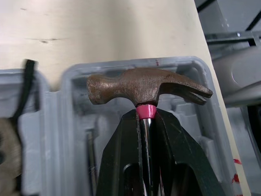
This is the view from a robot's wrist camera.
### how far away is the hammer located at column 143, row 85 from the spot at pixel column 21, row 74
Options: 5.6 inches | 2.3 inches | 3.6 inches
3.6 inches

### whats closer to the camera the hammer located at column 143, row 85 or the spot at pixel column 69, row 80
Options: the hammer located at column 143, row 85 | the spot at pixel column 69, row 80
the hammer located at column 143, row 85

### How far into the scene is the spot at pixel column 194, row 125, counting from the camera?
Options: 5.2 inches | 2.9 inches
5.2 inches

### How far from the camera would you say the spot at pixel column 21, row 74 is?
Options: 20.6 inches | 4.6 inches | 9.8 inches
4.6 inches

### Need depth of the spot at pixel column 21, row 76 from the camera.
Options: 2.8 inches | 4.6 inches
4.6 inches

